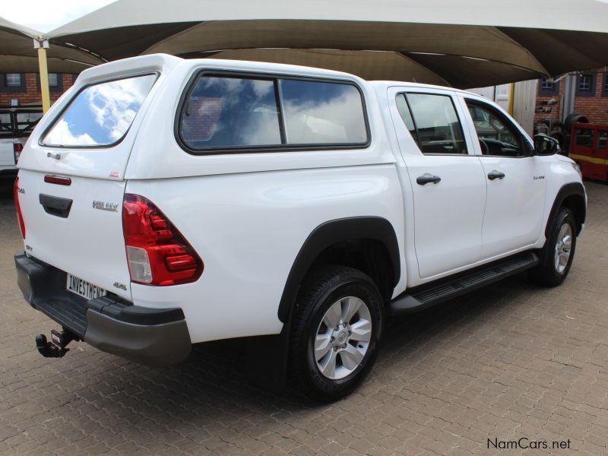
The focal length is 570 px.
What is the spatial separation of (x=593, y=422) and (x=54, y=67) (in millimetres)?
16648

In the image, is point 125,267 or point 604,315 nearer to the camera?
point 125,267

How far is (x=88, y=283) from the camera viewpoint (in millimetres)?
3008

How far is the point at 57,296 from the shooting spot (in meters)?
3.26

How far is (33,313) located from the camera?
196 inches

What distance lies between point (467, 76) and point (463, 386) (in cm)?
1345

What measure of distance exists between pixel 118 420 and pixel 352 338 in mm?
1416

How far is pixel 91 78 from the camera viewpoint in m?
3.48

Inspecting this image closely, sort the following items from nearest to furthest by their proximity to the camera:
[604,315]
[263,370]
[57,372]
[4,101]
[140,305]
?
[140,305] < [263,370] < [57,372] < [604,315] < [4,101]

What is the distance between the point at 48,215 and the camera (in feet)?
10.3

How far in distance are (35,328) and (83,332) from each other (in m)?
2.12

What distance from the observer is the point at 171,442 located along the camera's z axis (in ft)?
9.80

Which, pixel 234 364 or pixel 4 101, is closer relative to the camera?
pixel 234 364

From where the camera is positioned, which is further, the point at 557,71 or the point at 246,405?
the point at 557,71

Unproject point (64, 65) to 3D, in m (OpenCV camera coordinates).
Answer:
(-6.77, -4.59, 16.08)

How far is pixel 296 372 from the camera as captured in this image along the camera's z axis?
309 centimetres

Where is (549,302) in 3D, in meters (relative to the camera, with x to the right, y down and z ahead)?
(2.26, 0.68, 5.23)

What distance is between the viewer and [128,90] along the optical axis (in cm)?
302

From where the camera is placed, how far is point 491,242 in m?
4.47

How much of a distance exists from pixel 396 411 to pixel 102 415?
1.70m

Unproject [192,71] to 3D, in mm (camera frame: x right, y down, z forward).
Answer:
(-546, -769, 2783)

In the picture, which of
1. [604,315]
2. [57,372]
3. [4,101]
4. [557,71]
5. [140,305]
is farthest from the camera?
[4,101]

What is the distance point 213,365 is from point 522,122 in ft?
54.9
